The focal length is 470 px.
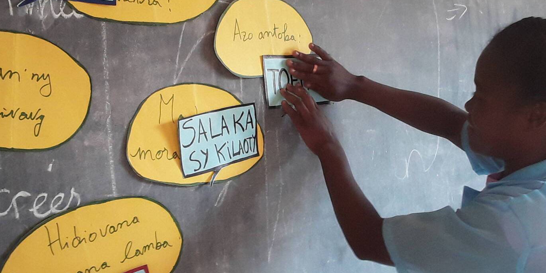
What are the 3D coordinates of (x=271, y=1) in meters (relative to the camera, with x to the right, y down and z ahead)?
(0.00, -0.25, 0.89)

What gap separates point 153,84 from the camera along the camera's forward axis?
2.50 feet

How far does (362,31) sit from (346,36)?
0.05 metres

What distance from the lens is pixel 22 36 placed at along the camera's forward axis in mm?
656

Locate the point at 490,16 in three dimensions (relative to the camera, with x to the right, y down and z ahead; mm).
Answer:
(586, -324, 1249)

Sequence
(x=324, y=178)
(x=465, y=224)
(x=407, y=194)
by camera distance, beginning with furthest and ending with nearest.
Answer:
(x=407, y=194)
(x=324, y=178)
(x=465, y=224)

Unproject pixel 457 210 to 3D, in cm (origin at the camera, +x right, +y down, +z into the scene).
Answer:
(28, 11, 70)

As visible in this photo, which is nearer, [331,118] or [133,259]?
[133,259]

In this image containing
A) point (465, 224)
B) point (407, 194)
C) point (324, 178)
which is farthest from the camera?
point (407, 194)

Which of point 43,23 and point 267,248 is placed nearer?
point 43,23

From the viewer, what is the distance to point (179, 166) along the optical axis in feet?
2.58

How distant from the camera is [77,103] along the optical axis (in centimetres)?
69

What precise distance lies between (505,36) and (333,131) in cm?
33

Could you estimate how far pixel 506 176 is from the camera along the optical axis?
0.78 m

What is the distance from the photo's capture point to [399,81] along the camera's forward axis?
1.07 meters

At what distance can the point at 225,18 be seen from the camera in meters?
0.83

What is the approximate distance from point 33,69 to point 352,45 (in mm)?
606

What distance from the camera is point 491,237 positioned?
0.65m

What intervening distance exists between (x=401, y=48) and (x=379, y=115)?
0.17 metres

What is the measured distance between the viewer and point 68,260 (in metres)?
0.69

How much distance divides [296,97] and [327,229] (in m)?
0.28

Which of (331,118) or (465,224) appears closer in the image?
(465,224)

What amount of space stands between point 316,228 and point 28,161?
1.76 ft
